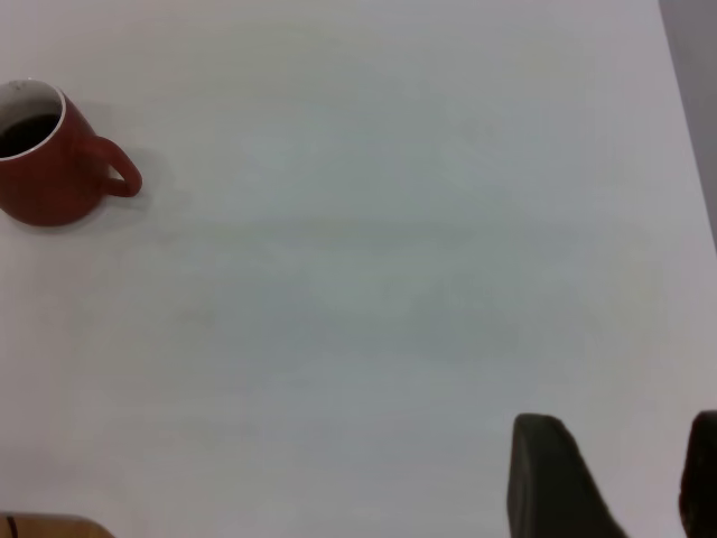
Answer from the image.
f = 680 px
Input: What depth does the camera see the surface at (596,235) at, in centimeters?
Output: It's 55.1 centimeters away.
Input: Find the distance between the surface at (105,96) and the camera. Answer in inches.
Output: Depth: 24.8 inches.
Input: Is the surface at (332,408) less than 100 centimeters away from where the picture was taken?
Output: Yes
